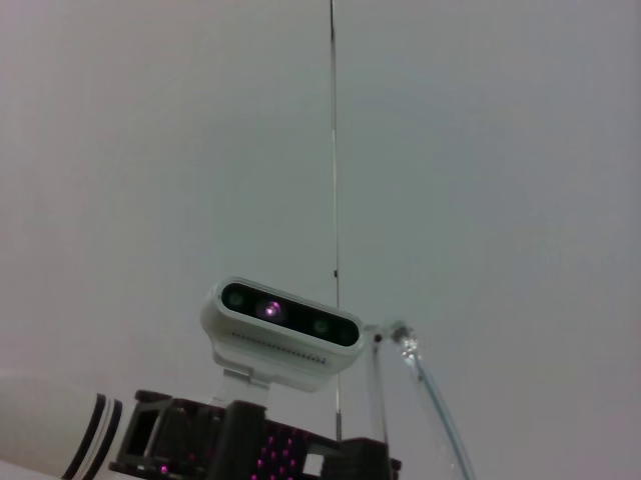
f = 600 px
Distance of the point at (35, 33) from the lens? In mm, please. 642 millimeters
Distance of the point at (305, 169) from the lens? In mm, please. 635 millimeters
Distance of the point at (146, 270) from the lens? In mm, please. 648 millimeters
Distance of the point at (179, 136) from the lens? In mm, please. 641 millimeters
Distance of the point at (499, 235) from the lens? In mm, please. 630 millimeters
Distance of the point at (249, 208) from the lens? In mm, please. 641 millimeters
